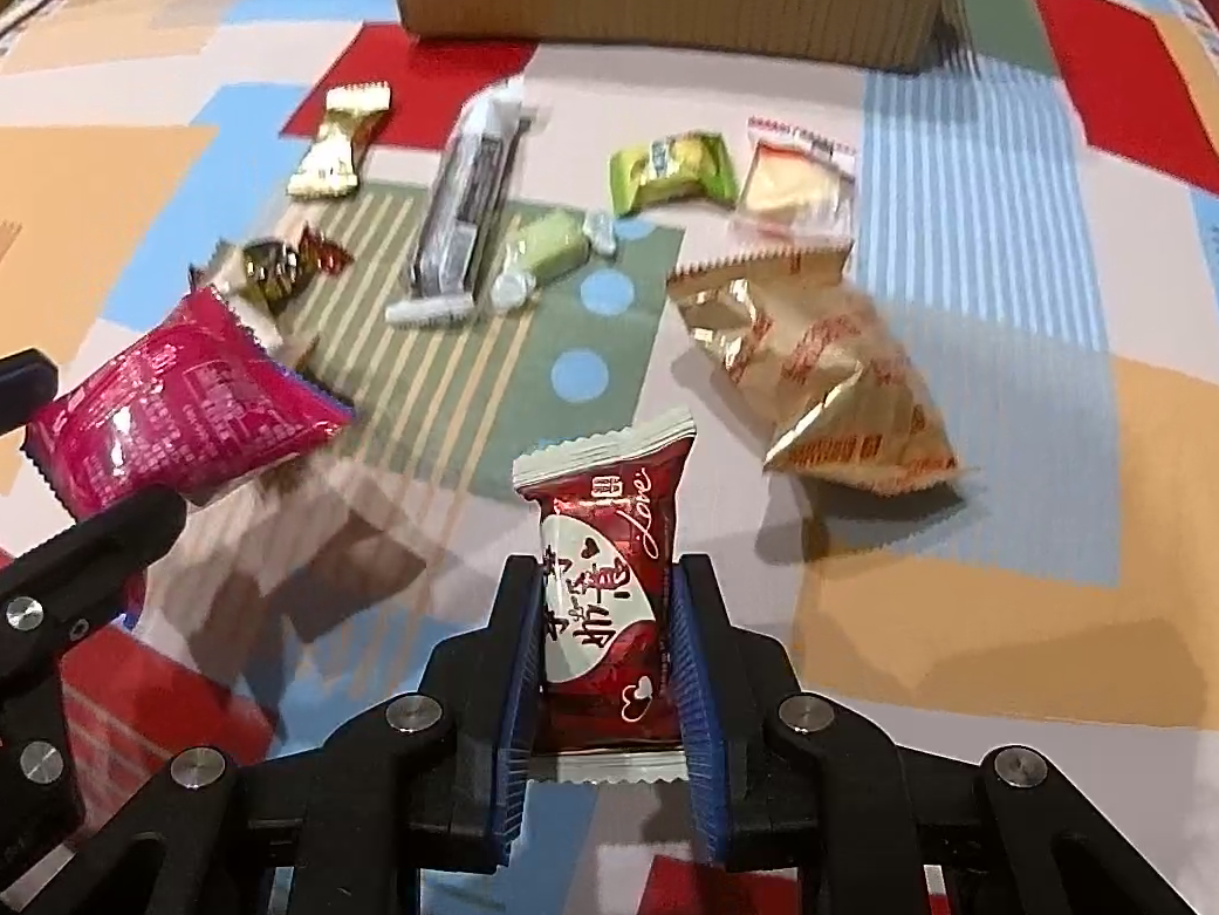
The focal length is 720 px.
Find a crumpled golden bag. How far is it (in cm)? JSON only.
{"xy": [819, 373], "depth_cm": 17.0}
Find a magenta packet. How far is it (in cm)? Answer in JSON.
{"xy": [186, 420], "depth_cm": 12.8}
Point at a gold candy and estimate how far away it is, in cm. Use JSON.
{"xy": [339, 138], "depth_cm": 26.3}
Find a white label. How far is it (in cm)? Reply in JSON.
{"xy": [608, 572], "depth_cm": 11.0}
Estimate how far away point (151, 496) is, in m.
0.122
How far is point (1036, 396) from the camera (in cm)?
20.4
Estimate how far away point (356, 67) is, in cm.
30.1
